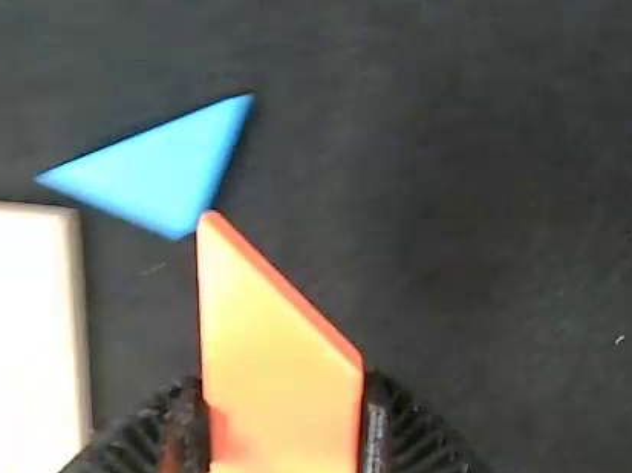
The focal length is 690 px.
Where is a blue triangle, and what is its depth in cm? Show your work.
Pixel: (153, 169)
Edge pixels: (143, 132), (185, 236)
Size in the image = sqrt((185 - 143)^2 + (236 - 132)^2) = 112 px
Physical size ≈ 2.5 cm
Depth = focal length * physical size / size in the image = 690 * 2.5 / 112 = 15.4 cm
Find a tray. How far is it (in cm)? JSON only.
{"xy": [74, 319], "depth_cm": 17.4}
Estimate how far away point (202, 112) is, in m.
0.150
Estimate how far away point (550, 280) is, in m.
0.167
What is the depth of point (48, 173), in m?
0.161
